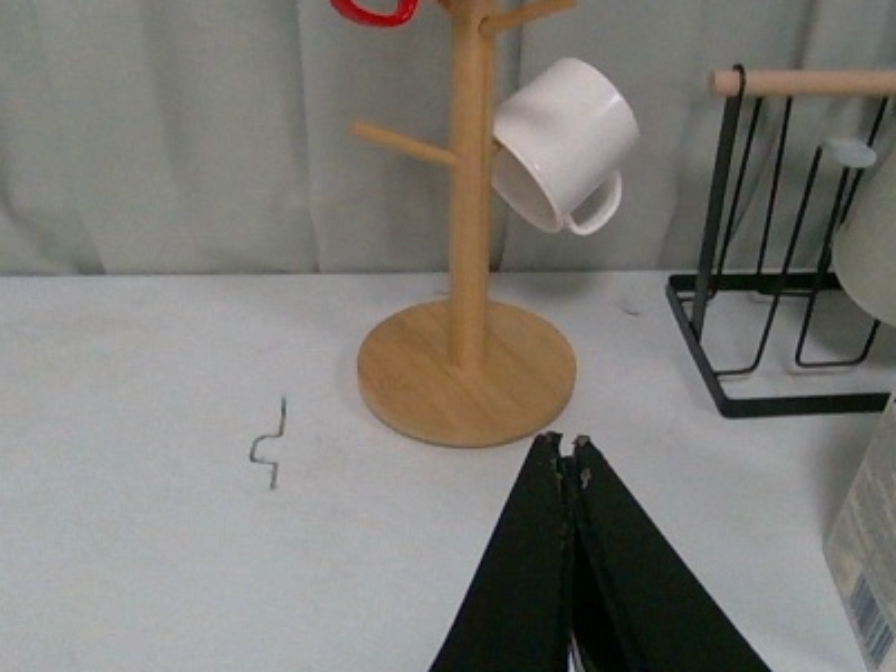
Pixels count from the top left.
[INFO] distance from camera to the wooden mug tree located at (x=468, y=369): 0.508 m
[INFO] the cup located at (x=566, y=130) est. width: 0.086 m
